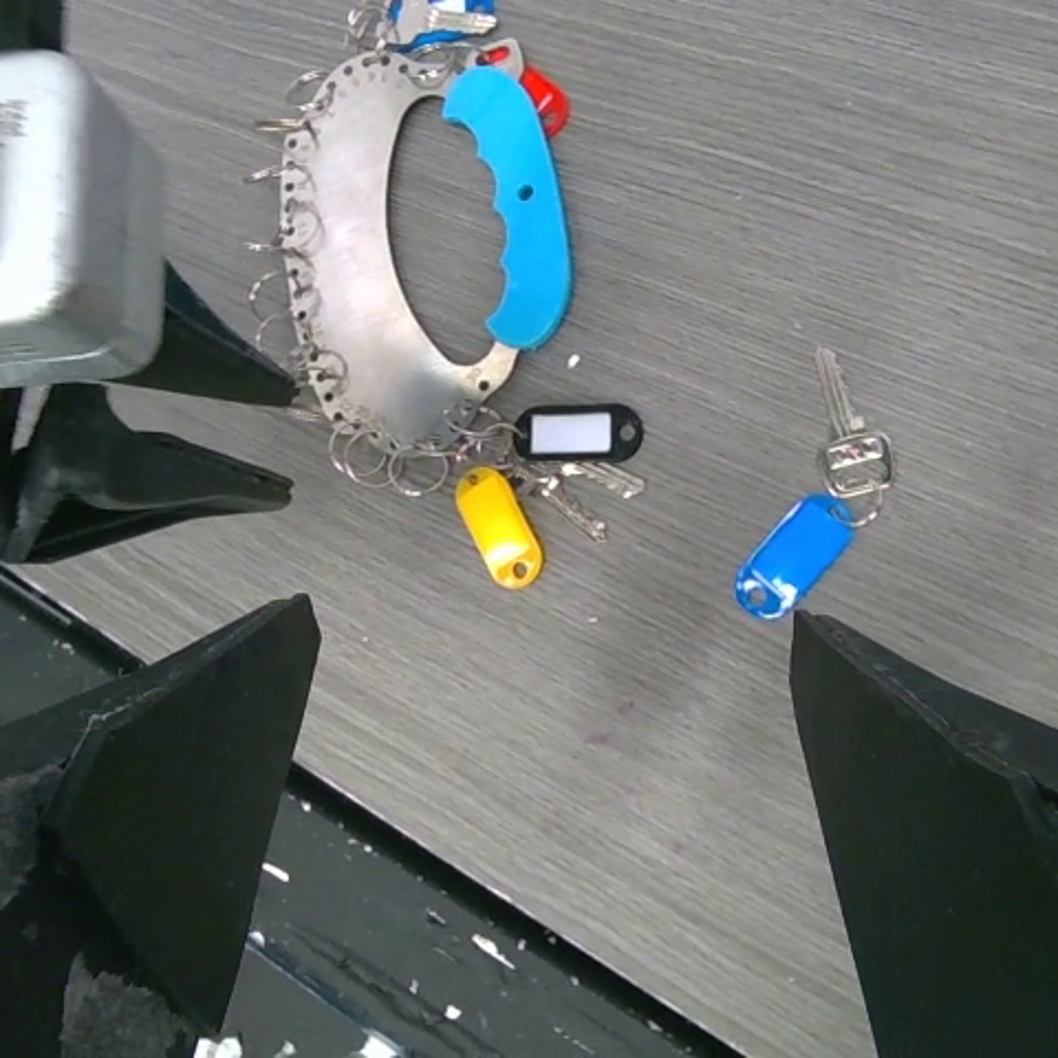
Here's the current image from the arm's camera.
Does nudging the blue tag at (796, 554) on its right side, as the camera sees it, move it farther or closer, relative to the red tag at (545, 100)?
Closer.
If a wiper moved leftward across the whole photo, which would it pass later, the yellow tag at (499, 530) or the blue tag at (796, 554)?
The yellow tag.
